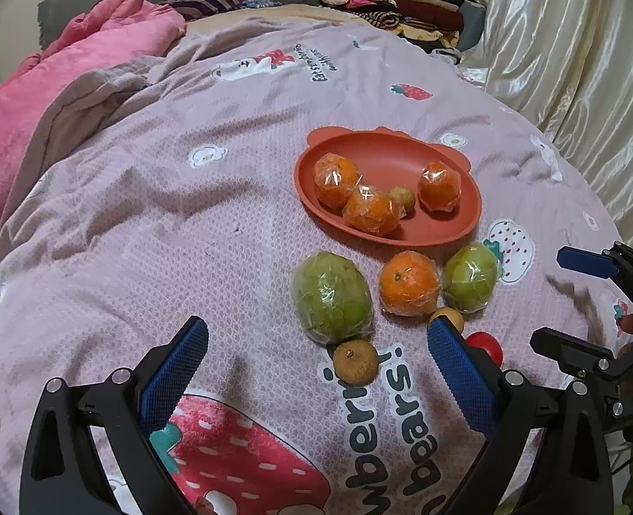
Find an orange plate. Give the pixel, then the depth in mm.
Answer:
[429, 149], 234 mm

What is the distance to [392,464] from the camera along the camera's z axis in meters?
0.114

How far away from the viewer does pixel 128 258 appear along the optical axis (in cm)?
16.6

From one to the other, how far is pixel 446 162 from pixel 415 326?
159 millimetres

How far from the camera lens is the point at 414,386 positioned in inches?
5.71

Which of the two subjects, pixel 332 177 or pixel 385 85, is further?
pixel 385 85

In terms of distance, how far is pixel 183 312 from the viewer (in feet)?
0.476

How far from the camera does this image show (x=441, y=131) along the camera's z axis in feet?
0.914

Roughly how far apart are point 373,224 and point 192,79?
355 millimetres

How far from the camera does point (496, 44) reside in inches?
34.41

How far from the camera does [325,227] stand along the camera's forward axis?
0.651ft

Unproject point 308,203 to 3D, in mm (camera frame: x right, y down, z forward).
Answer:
(-6, -38, 190)

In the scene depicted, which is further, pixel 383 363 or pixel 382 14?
pixel 382 14

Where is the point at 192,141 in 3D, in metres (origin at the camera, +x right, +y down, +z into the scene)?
(-0.116, -0.107, 0.222)

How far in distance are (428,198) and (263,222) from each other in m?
0.130

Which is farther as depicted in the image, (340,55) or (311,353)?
(340,55)

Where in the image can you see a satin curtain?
[584, 50]

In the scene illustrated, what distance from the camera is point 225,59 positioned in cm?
38.0

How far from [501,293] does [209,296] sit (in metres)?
0.212
